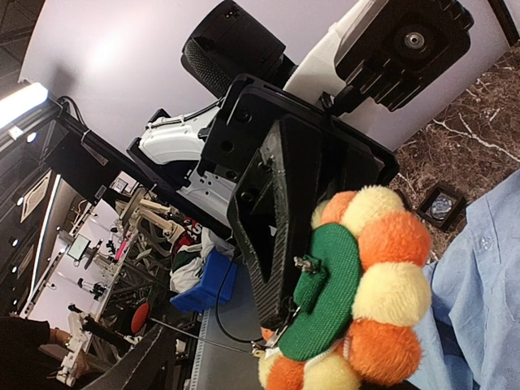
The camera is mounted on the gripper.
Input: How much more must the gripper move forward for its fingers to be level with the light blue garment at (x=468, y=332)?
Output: Approximately 0.068 m.
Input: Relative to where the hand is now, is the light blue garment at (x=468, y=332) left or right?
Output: Easy: right.
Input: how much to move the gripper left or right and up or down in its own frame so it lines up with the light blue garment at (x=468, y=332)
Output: Move 0.235 m to the right and 0.140 m down.
